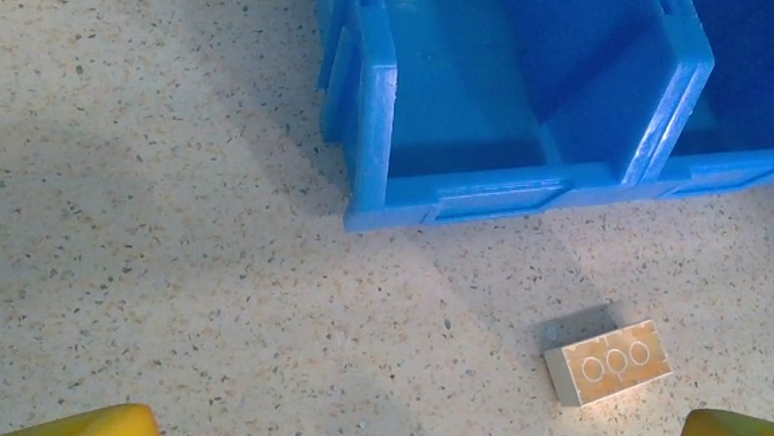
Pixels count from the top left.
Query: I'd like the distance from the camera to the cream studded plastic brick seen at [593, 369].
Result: 27.8 cm
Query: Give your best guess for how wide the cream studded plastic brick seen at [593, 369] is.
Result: 3.0 cm
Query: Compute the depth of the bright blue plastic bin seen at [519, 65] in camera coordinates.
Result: 34.6 cm
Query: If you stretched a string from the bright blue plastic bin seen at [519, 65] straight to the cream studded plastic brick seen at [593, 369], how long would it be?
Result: 19.8 cm
